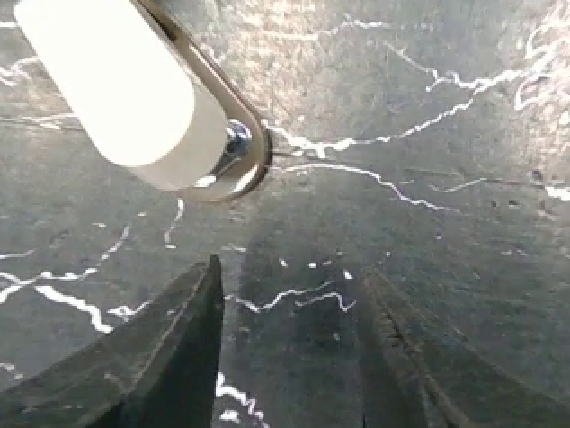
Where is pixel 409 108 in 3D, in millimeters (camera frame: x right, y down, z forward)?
(31, -26, 175)

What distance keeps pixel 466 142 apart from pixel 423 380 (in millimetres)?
100

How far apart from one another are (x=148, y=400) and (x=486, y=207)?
117 mm

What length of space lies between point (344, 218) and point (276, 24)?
0.170 ft

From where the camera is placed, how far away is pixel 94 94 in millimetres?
141

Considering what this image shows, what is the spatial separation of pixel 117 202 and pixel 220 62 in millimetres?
45

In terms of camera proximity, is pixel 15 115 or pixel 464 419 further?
pixel 15 115

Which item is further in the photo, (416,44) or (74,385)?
(416,44)

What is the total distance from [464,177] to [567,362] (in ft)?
0.17

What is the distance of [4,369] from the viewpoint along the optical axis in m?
0.19

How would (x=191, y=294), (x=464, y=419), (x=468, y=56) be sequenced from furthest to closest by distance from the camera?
(x=468, y=56)
(x=191, y=294)
(x=464, y=419)

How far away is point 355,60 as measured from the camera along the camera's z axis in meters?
0.18

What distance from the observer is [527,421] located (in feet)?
0.23

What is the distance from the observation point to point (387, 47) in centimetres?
17.5

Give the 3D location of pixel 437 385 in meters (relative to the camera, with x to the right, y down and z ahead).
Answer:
(0.018, 0.021, 0.085)

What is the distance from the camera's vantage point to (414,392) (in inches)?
3.27

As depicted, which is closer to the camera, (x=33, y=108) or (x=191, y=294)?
(x=191, y=294)

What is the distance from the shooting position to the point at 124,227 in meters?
0.18

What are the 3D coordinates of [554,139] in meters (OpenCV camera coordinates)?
(0.067, -0.018, 0.172)

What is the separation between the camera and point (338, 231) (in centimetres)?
18.0

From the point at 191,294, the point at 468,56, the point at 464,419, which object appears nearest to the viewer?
the point at 464,419

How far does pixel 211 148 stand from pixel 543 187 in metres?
0.09

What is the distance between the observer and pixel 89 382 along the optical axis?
86mm
